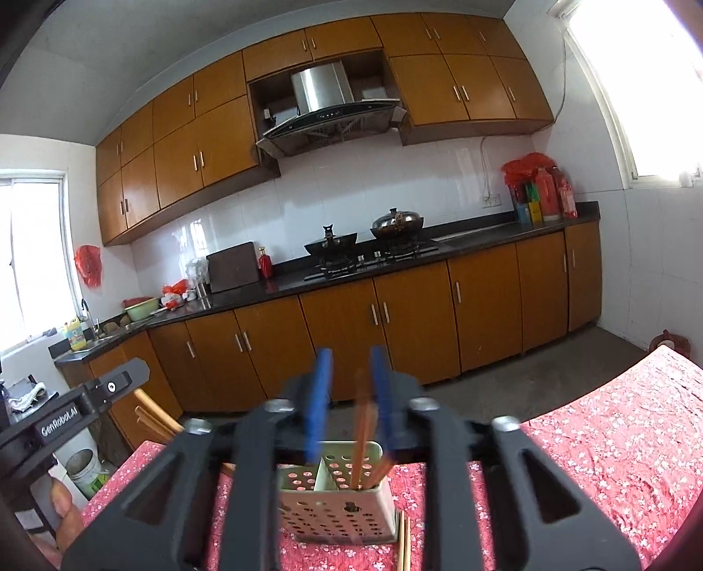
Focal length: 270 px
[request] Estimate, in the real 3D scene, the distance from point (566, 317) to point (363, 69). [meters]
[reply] 2.133 m.
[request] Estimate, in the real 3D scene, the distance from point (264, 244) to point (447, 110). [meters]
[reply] 1.518 m.
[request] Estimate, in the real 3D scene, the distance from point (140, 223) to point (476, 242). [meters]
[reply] 2.228 m.
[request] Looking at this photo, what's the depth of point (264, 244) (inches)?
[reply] 73.5 in.
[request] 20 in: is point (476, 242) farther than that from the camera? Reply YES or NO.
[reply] YES.
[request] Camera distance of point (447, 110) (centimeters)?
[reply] 129.0 cm.
